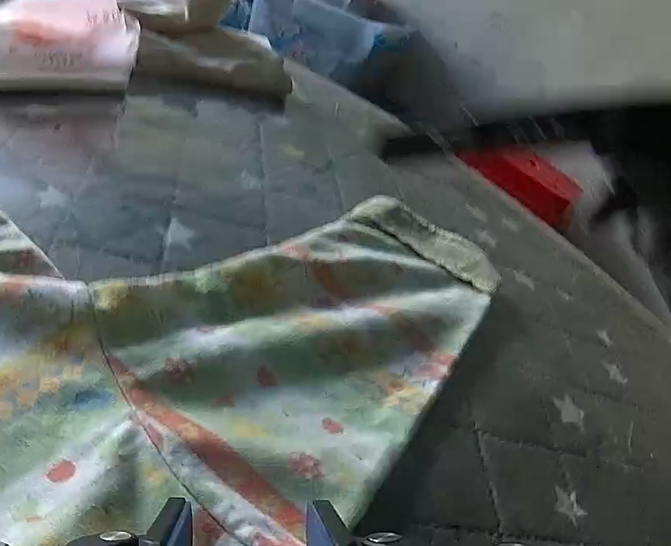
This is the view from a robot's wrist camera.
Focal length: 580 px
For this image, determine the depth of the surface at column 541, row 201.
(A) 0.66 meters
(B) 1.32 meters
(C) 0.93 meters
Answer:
(B) 1.32 meters
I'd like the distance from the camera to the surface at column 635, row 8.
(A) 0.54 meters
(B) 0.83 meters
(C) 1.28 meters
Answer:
(C) 1.28 meters
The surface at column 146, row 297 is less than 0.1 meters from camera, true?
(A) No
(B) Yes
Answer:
(A) No
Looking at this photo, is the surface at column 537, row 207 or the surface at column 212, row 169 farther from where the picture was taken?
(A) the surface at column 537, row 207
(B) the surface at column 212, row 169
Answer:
(A) the surface at column 537, row 207
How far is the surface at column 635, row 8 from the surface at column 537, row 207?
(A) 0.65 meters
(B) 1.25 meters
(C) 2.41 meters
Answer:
(A) 0.65 meters
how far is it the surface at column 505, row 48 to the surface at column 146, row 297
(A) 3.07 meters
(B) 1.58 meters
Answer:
(B) 1.58 meters
